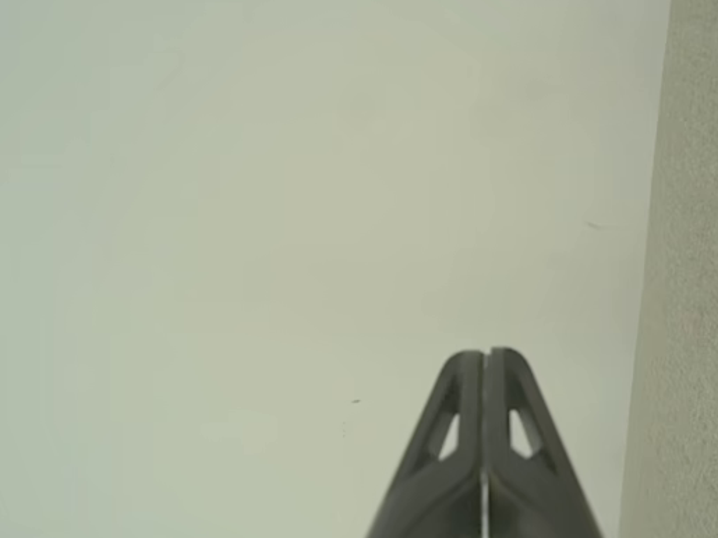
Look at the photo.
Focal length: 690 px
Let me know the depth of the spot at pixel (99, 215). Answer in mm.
564mm

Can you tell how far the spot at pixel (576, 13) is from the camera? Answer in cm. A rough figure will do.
49cm

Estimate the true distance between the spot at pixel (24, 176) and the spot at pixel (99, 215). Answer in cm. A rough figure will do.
6cm

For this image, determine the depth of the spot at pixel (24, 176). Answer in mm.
561mm

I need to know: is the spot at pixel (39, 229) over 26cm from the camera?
yes

